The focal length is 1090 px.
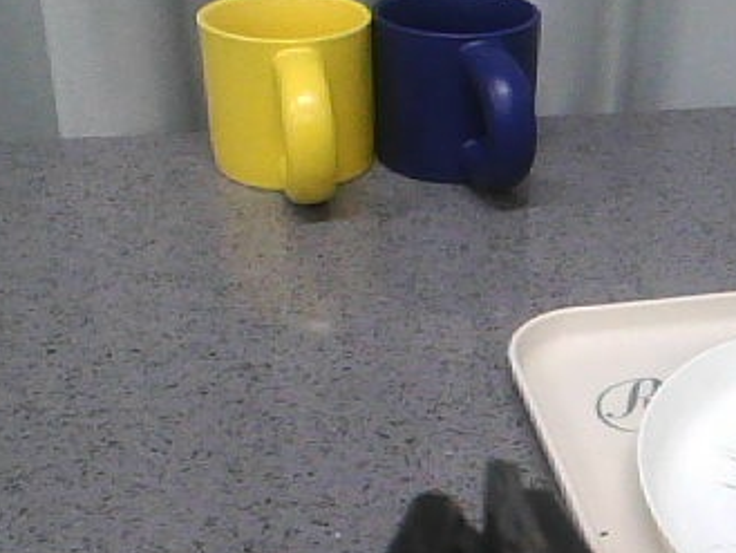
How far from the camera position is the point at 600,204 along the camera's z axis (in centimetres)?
56.0

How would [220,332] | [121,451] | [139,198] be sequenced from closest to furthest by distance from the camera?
[121,451], [220,332], [139,198]

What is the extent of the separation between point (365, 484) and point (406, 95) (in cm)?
25.8

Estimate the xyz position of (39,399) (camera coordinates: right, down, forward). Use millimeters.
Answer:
(-122, 46, 425)

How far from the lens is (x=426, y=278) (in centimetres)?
49.7

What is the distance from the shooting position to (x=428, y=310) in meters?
0.474

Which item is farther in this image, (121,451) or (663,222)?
(663,222)

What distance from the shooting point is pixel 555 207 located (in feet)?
1.832

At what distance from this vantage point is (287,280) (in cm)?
49.9

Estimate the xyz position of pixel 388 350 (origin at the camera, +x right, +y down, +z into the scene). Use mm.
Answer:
(8, 30, 447)

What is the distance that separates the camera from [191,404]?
0.419 meters

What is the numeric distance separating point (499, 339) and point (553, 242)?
92 millimetres

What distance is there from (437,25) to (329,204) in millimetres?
129

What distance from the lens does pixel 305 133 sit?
20.57 inches

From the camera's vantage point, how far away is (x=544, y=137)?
2.097 ft

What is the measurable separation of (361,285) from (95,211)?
15.5cm

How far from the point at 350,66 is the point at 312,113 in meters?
0.052

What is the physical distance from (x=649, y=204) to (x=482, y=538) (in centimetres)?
46.6

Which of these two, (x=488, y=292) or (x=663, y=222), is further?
(x=663, y=222)

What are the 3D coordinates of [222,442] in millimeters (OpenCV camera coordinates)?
(-52, 59, 398)

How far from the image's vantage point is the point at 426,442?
1.286ft

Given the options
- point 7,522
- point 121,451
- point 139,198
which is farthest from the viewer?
point 139,198

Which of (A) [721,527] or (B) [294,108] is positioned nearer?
(A) [721,527]
